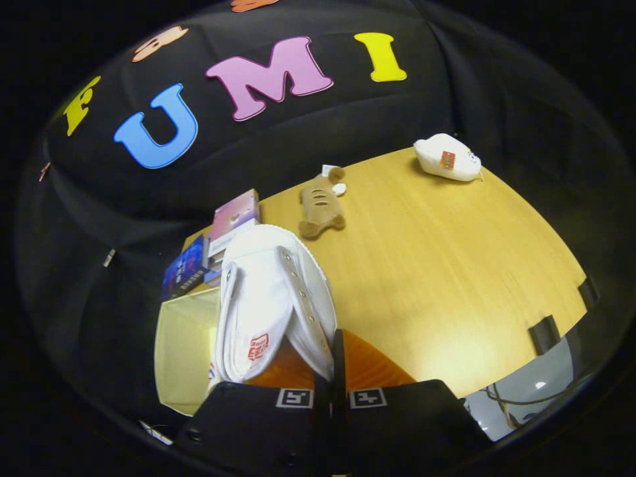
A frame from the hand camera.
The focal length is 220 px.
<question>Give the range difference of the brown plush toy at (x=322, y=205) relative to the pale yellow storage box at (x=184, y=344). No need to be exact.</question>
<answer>About 20 centimeters</answer>
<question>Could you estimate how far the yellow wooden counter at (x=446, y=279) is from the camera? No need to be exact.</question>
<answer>About 35 centimeters</answer>
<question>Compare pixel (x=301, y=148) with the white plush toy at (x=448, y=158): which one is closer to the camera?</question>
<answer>The white plush toy at (x=448, y=158)</answer>
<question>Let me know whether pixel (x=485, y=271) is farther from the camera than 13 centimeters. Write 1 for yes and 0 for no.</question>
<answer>1</answer>
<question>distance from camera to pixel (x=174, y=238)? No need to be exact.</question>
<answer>About 90 centimeters</answer>
